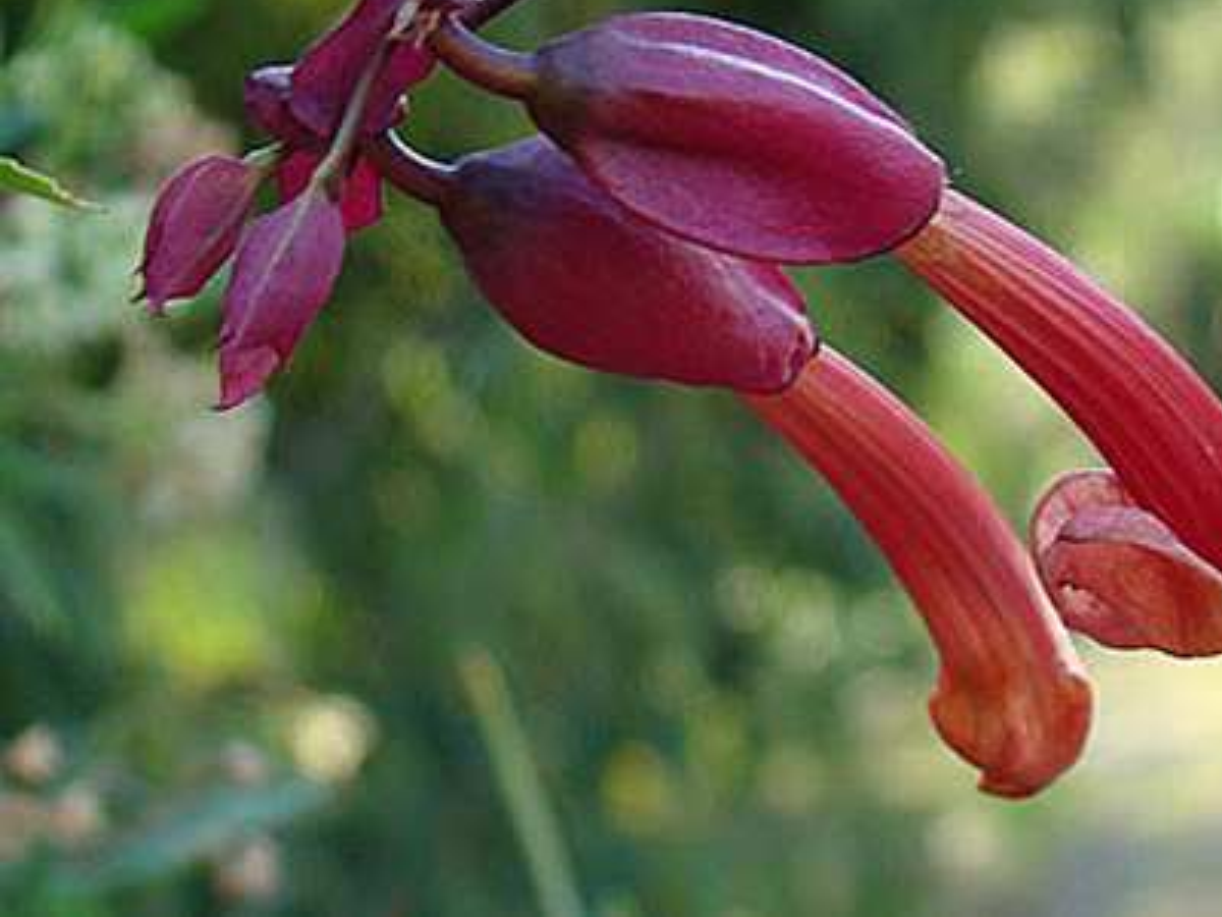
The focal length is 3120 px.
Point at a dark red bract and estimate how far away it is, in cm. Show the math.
Position in the image: (618, 279)
Endpoints: (447, 194), (798, 368)
Size in the image = √((798 - 447)² + (368 - 194)²) = 392 px
Real size ≈ 2.0 cm
Depth = focal length · real size / size in the image = 3120 · 2.0 / 392 = 15.9 cm
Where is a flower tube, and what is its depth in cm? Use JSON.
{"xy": [1205, 502], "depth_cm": 17.6}
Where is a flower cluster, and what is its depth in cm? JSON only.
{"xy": [722, 310], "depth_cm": 16.3}
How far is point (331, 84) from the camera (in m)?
0.15
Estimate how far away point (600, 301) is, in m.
0.16
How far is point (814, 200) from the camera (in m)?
0.16
